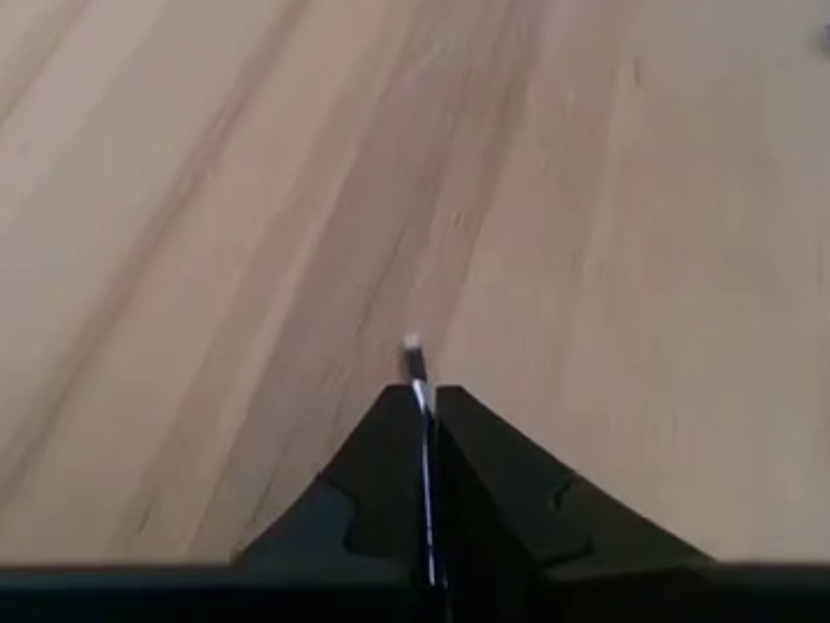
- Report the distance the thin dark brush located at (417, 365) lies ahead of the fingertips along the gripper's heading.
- Approx. 0.3 in
